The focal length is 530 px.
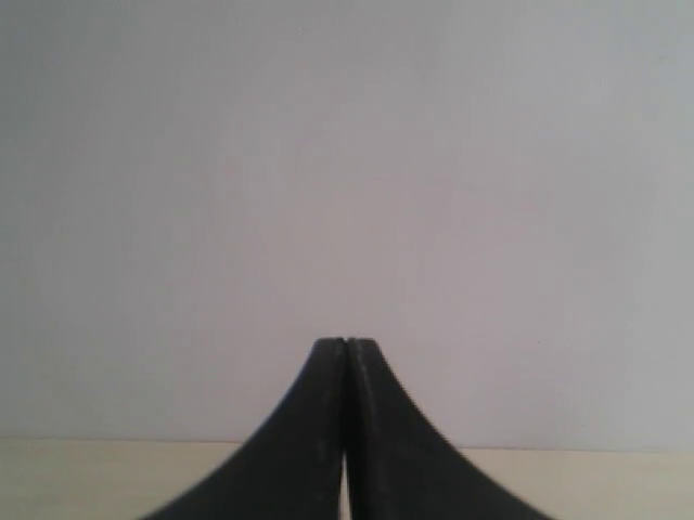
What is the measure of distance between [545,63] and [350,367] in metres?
0.558

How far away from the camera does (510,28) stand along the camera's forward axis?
557 millimetres

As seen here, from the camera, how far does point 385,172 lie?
1.930 ft

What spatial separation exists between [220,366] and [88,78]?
348 millimetres

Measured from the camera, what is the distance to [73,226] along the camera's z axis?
0.569m

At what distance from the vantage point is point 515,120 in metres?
0.588

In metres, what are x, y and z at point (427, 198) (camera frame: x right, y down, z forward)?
(0.094, -0.042, 0.604)

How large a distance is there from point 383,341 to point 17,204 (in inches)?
16.89

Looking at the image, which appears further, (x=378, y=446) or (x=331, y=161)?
(x=331, y=161)

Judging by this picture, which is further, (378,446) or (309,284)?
(309,284)

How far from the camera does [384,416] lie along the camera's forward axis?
8.3 centimetres

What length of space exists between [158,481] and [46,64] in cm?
45.9

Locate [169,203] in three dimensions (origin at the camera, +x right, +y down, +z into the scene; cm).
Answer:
(-18.7, -3.5, 57.3)

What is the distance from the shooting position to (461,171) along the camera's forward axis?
599mm

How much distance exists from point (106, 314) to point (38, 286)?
0.248ft

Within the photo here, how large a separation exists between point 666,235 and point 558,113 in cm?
21.4

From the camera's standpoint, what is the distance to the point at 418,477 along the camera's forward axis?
67 mm

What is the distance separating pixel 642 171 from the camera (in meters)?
0.624

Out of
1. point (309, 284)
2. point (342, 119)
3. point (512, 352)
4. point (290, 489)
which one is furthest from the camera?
point (512, 352)

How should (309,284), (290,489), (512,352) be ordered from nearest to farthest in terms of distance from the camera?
1. (290,489)
2. (309,284)
3. (512,352)

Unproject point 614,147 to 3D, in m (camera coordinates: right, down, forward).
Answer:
(0.306, -0.100, 0.611)

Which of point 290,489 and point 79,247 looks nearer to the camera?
point 290,489

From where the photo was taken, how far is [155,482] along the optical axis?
1.993ft
